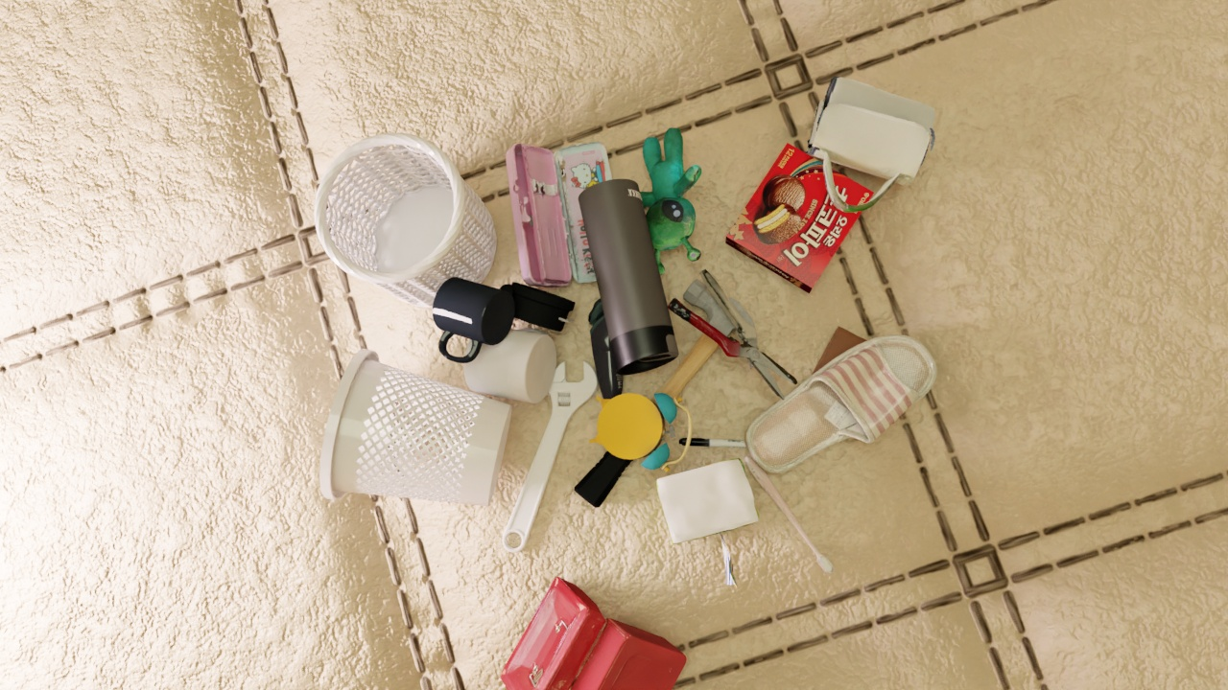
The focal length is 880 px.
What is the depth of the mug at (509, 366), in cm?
116.8
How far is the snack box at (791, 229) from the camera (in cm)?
118.1
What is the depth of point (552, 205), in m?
1.18
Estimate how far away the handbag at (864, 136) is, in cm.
114.1
